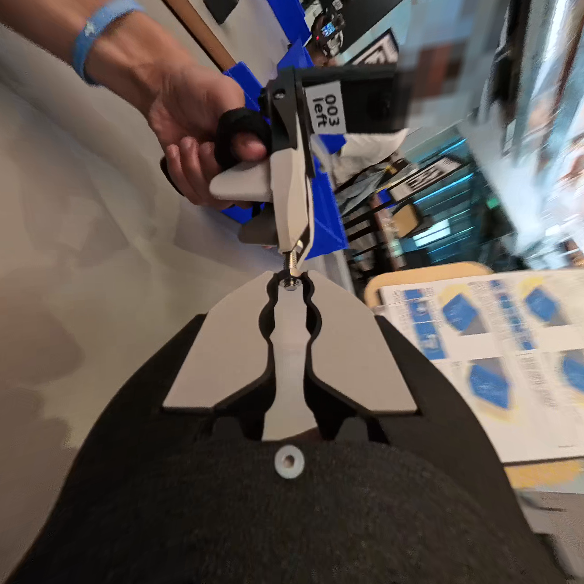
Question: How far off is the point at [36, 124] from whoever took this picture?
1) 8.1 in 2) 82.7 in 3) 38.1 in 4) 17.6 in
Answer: 1

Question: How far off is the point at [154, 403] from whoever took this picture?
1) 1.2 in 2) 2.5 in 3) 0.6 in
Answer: 2

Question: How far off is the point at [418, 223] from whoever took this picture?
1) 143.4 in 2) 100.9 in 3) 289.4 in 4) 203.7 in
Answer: 2

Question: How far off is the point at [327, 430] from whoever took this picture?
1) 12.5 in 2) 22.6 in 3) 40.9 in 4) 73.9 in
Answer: 1

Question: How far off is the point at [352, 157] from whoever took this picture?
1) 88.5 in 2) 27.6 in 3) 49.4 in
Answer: 3

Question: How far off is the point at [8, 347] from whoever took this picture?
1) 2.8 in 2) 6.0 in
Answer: 2

